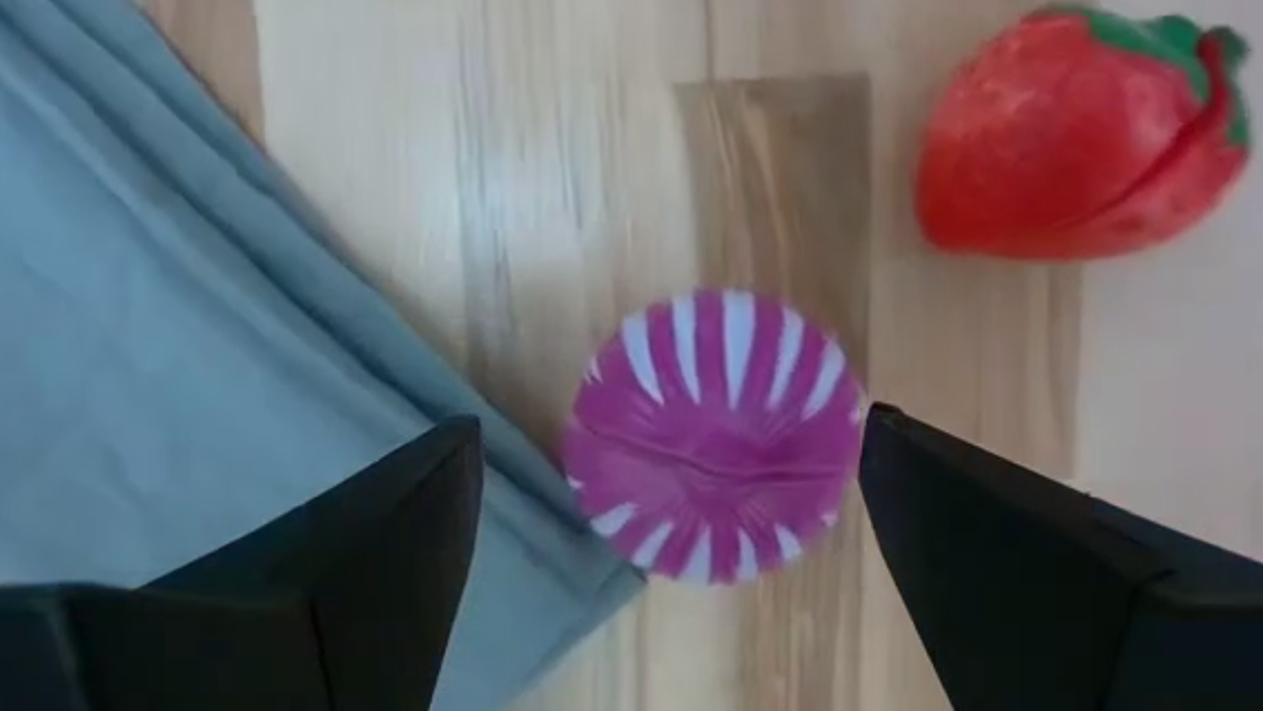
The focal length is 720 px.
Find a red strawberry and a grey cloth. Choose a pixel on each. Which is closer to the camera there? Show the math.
Red strawberry: at (1090, 128), depth ~ 10.9 cm
Grey cloth: at (154, 368), depth ~ 15.0 cm
Comparison: 10.9 < 15.0
Answer: red strawberry
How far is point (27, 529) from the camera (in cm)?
16.2
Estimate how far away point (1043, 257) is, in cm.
12.8
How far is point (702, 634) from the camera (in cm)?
16.5
